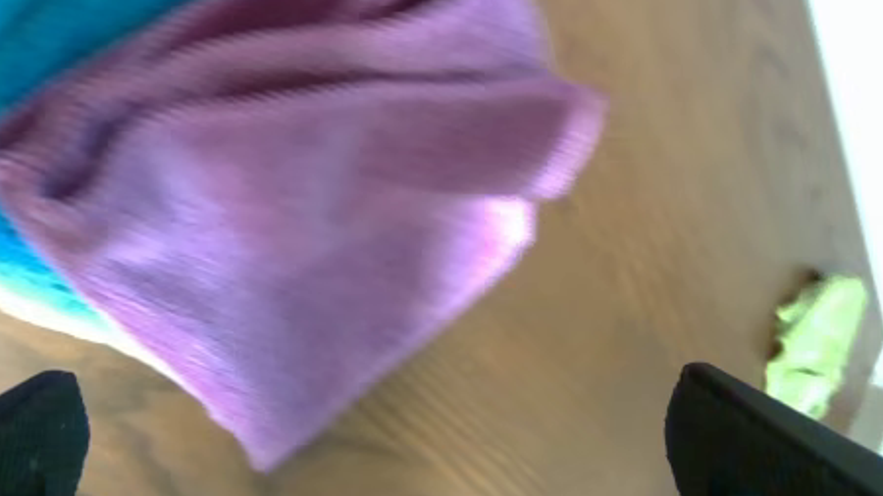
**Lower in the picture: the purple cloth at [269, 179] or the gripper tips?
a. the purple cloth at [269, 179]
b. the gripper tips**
b.

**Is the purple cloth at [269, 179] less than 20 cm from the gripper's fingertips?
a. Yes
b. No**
a.

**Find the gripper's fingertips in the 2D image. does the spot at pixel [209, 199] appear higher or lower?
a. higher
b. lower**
a.

